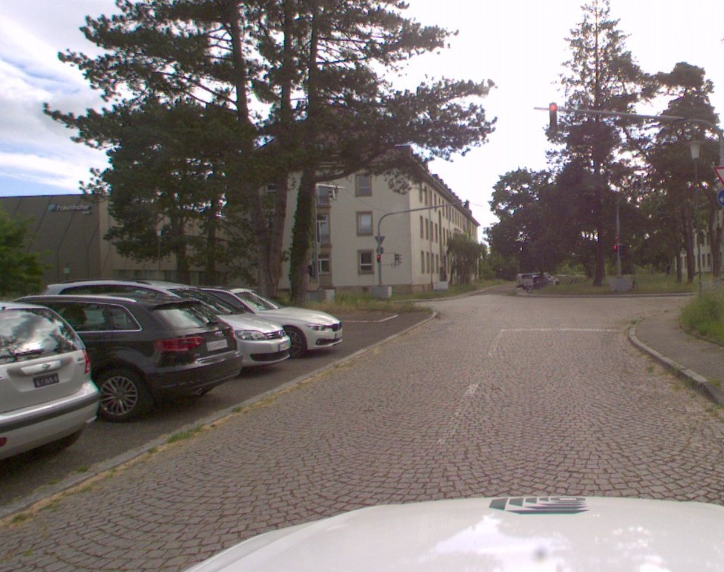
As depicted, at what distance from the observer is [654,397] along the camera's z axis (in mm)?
6602

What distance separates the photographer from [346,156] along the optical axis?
84.2 feet

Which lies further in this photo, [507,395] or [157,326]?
[157,326]

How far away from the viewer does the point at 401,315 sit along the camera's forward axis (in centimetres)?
2422

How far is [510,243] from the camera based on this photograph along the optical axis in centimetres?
5990

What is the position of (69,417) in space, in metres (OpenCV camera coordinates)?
(-2.39, 1.12, 6.05)

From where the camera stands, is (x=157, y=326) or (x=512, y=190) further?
(x=512, y=190)

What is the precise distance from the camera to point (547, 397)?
272 inches

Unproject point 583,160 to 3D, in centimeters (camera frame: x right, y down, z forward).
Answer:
(1788, -1016, 4485)

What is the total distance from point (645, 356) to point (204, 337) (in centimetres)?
723

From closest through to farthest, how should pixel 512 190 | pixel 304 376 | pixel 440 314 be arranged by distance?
pixel 304 376 → pixel 440 314 → pixel 512 190

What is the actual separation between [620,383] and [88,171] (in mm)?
26508

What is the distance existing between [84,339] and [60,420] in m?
0.85

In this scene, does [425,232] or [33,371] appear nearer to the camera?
[33,371]

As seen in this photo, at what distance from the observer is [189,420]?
7746 millimetres

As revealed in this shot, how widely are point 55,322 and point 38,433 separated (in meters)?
1.03

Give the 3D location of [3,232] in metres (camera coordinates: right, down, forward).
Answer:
(-23.66, -3.71, 49.74)

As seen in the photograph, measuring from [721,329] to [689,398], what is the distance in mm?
4809

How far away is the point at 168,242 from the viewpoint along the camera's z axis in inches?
1936

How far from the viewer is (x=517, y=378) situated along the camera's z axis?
8.36 m

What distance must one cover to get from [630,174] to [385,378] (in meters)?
35.7

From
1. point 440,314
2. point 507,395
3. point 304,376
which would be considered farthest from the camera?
point 440,314

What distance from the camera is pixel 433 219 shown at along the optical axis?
65.4 metres
